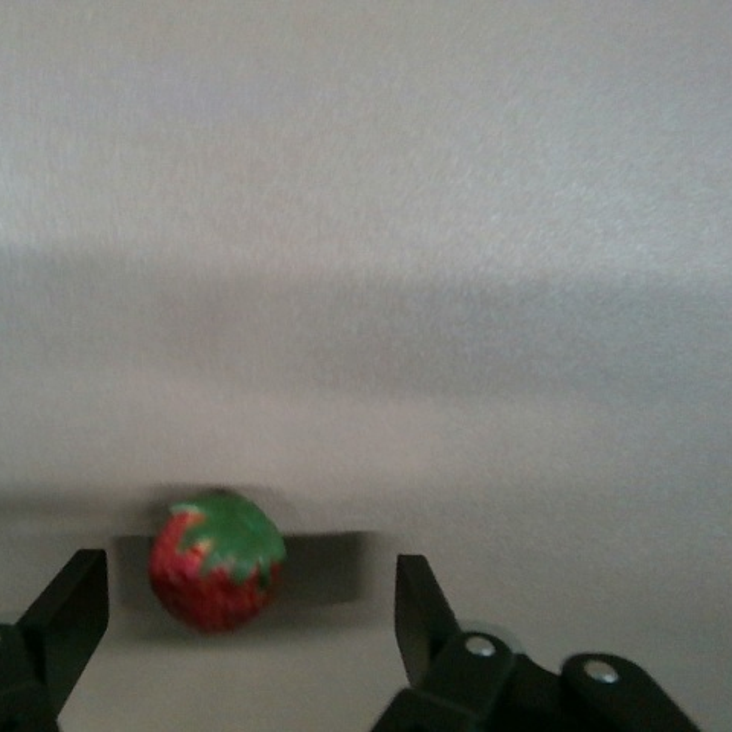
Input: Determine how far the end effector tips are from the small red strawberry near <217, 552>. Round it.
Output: I'd put it at 3 cm.
